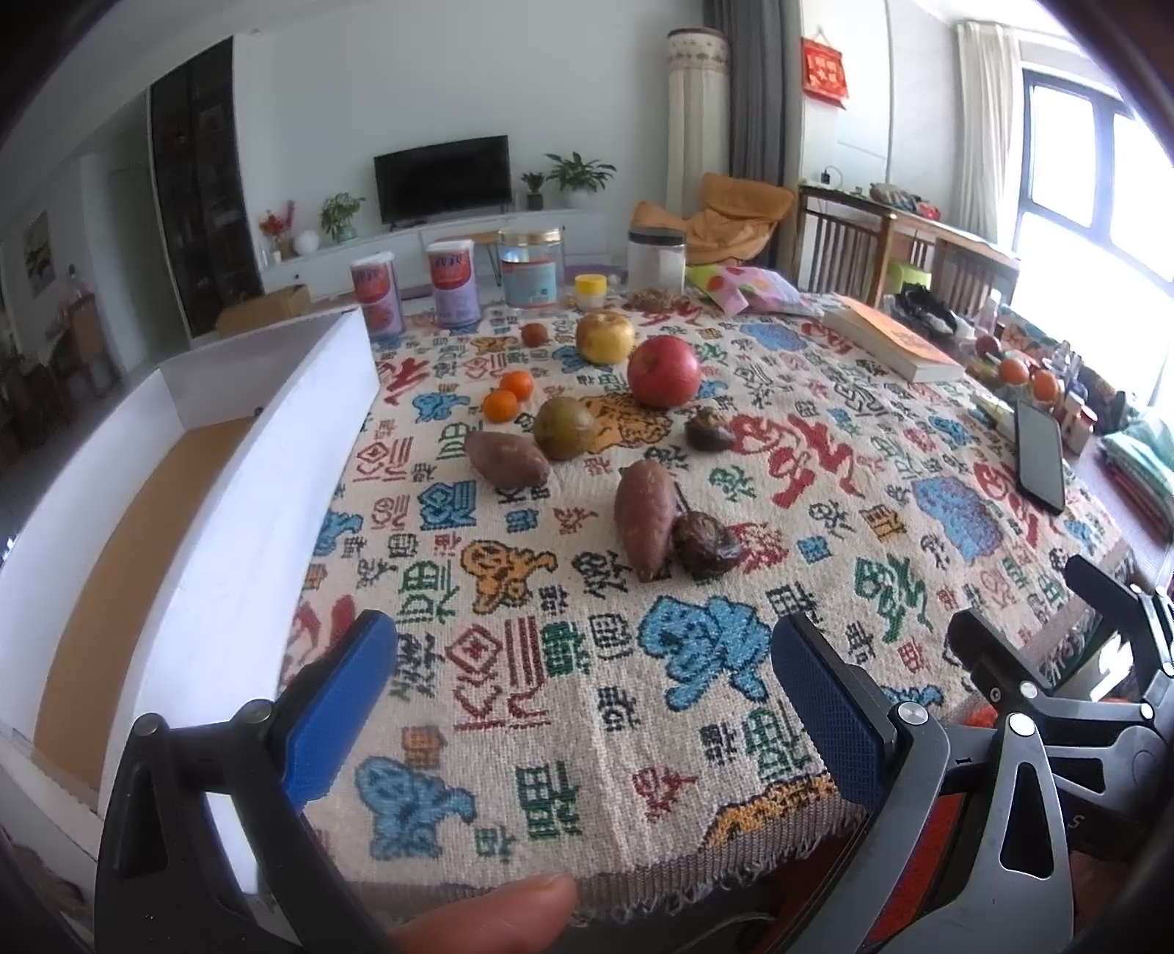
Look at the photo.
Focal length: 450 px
Q1. Give the depth of the box at (287, 303) relative to the camera.
A) 2.21m
B) 1.10m
A1. A)

Q2. check: width of the red apple at (662, 369) < 0.1m?
A) No
B) Yes
A2. B)

Q3. For this image, determine the depth of the red apple at (662, 369).
A) 0.38m
B) 0.09m
C) 0.19m
A3. A)

